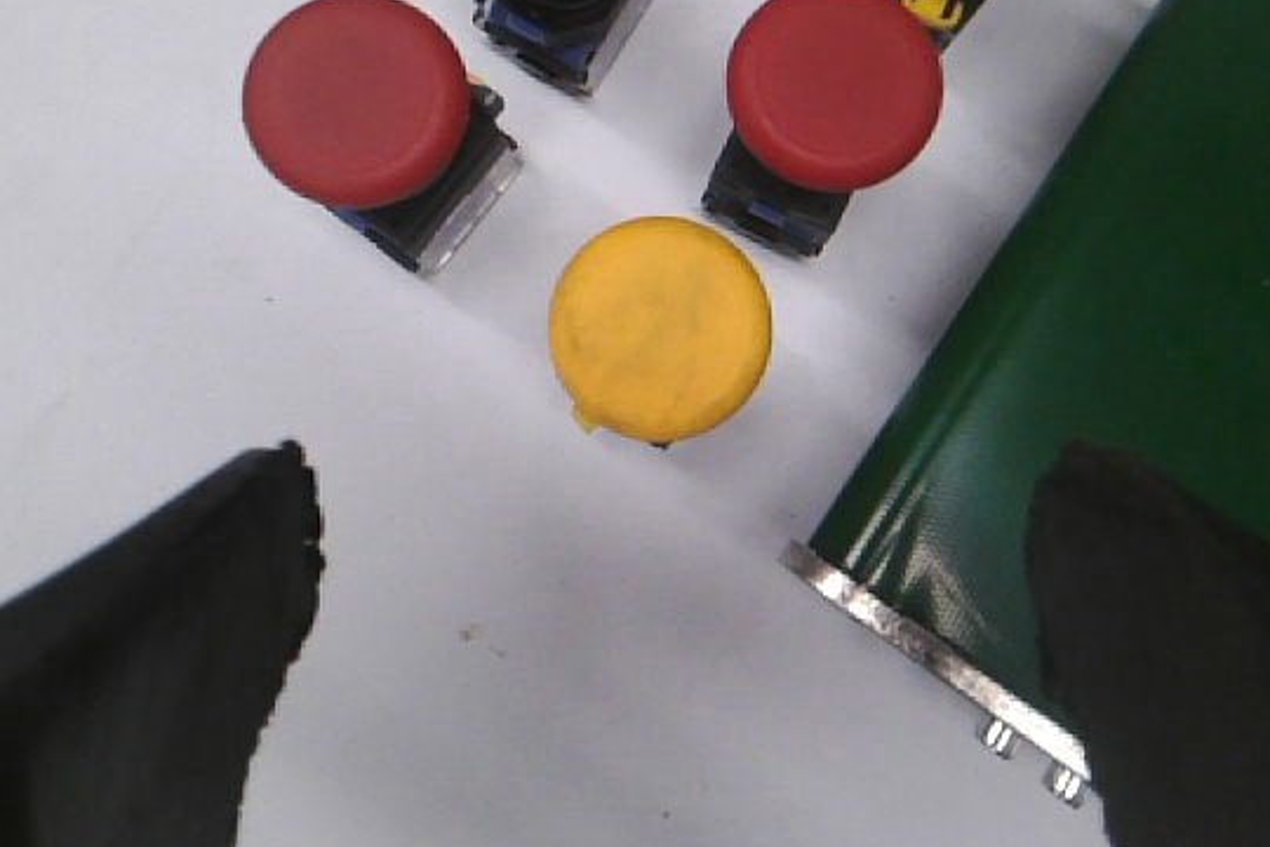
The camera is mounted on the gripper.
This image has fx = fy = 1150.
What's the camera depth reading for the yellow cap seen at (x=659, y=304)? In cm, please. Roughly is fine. 19 cm
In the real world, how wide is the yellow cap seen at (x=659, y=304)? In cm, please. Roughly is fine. 4 cm
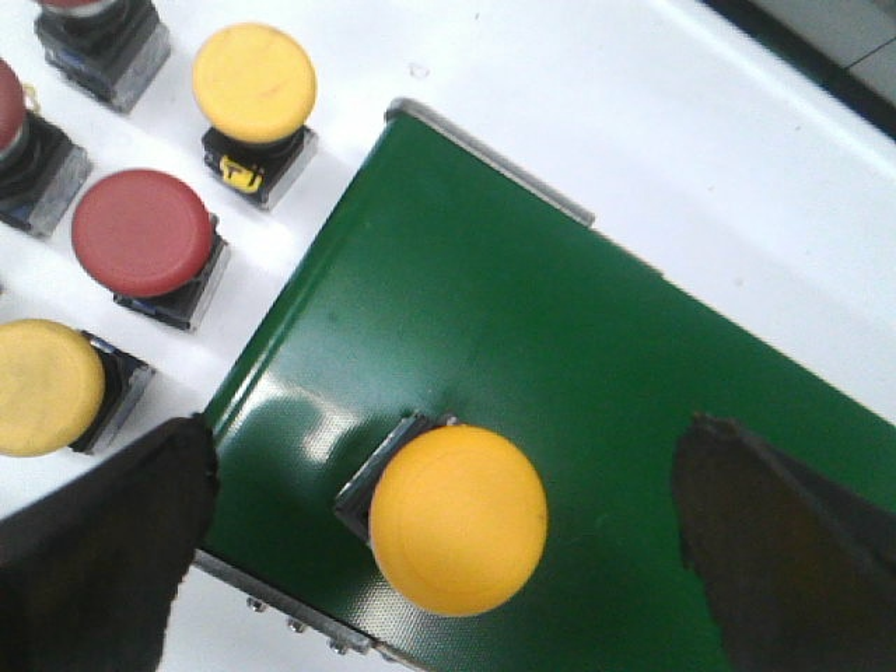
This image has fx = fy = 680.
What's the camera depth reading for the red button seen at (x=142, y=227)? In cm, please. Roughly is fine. 20 cm
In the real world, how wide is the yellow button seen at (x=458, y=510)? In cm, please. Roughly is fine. 4 cm
